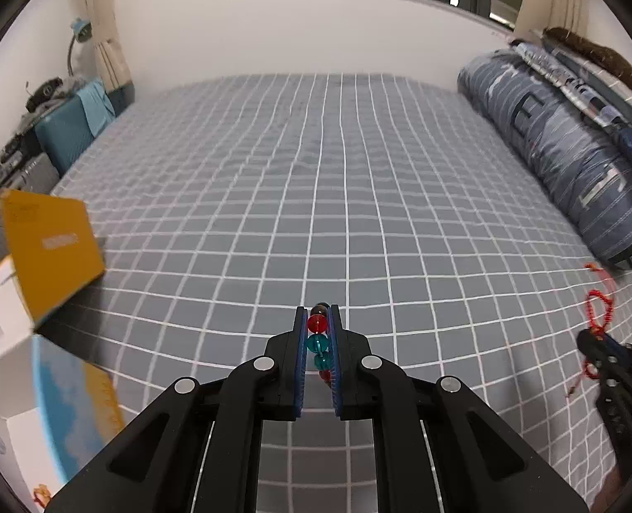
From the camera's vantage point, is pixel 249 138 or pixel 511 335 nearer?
pixel 511 335

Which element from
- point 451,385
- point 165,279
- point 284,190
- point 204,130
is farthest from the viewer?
point 204,130

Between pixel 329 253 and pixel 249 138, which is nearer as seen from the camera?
pixel 329 253

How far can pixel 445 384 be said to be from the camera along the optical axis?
0.204 feet

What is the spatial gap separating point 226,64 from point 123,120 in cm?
46.4

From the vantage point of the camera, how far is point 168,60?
686mm

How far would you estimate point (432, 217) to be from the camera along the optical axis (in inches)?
15.10

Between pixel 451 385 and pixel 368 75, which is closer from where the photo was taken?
pixel 451 385

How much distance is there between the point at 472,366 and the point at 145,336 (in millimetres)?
366

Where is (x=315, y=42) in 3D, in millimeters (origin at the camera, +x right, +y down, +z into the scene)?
(-3, -788, 692)

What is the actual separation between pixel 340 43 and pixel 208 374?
1040mm

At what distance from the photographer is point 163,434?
1.69 inches

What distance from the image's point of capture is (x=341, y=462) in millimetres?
166

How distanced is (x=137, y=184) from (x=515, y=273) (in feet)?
2.431

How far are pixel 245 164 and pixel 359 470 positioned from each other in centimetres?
51.8

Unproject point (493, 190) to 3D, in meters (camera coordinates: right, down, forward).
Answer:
(0.390, -0.144, 0.447)

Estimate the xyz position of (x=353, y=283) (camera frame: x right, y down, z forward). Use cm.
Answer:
(4.4, 3.2, 29.6)

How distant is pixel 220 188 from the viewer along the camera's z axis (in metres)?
0.425

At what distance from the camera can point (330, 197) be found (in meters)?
0.405

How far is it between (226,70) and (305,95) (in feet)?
1.299

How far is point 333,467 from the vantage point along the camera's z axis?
0.533ft

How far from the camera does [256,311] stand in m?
0.269

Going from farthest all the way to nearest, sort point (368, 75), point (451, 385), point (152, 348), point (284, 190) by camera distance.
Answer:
point (368, 75)
point (284, 190)
point (152, 348)
point (451, 385)
